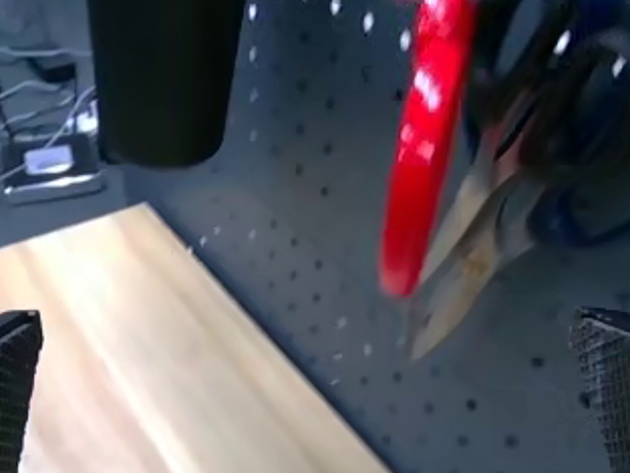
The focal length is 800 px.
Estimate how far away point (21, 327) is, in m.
0.10
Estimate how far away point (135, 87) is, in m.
0.34
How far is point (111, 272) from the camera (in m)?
0.58
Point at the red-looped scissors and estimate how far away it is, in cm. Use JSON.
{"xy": [447, 9], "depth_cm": 18.8}
